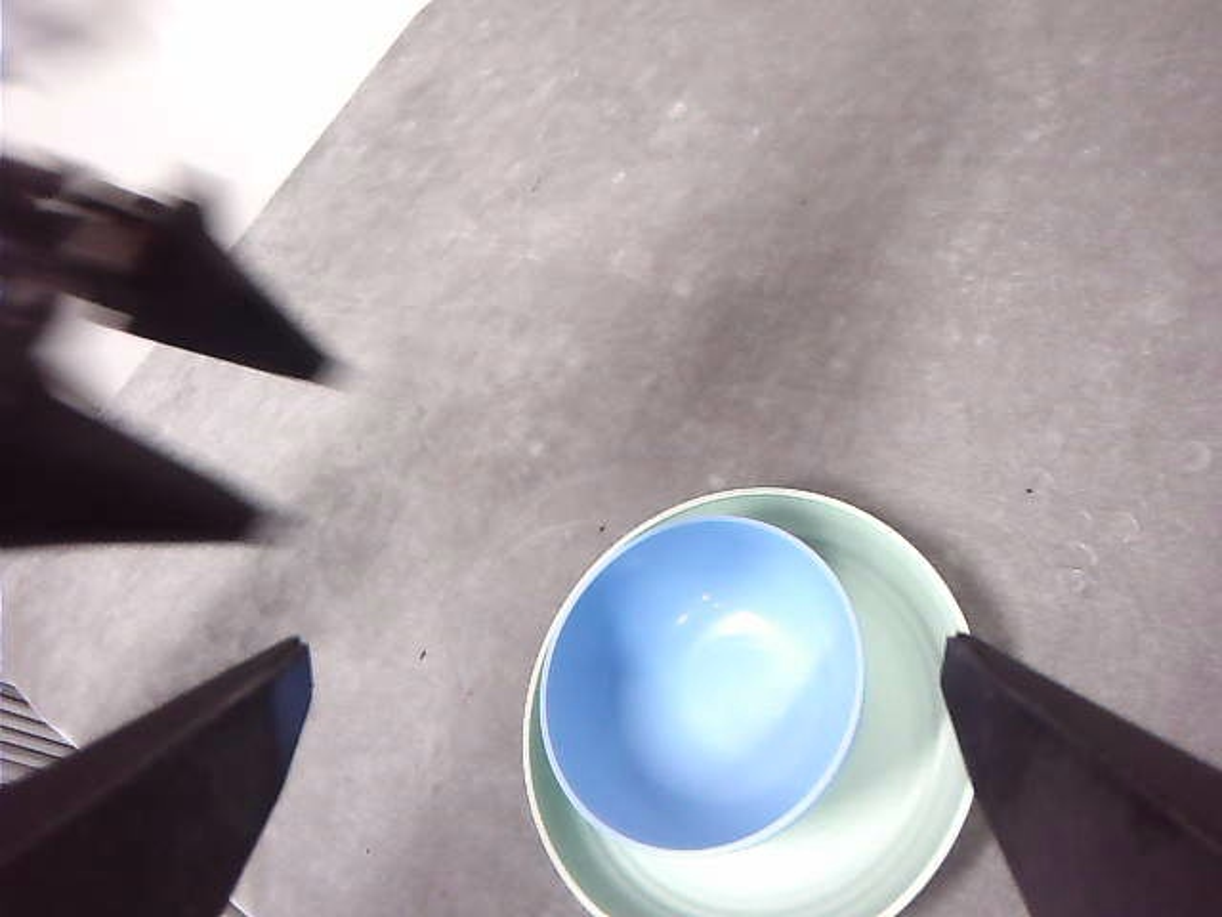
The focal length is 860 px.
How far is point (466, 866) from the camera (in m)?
0.403
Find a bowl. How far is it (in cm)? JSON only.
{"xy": [701, 673], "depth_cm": 39.7}
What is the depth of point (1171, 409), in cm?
37.2
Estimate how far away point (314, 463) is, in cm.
60.9
